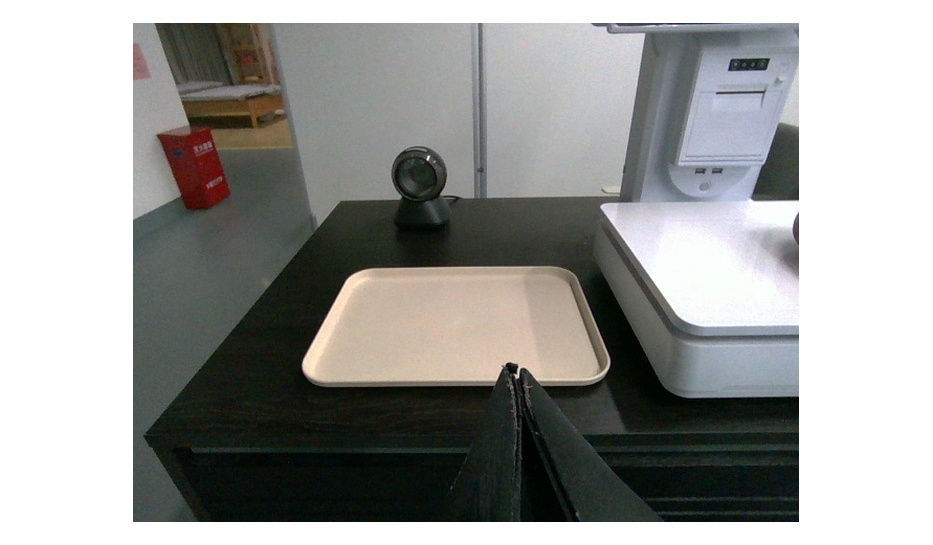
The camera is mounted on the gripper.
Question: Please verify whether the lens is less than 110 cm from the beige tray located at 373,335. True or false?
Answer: true

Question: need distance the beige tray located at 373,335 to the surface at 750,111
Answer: 55.6 cm

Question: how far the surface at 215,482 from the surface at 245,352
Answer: 12.9 cm

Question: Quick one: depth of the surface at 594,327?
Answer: 44.2 cm

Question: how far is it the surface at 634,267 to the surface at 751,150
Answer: 30.6 cm

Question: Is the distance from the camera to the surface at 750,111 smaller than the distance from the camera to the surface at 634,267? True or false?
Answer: false

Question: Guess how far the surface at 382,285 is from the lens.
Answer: 56.7 cm

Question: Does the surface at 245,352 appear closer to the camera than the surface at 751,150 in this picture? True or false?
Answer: true

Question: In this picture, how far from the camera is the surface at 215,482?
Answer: 38.2 cm

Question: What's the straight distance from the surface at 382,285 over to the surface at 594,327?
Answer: 28.1 cm

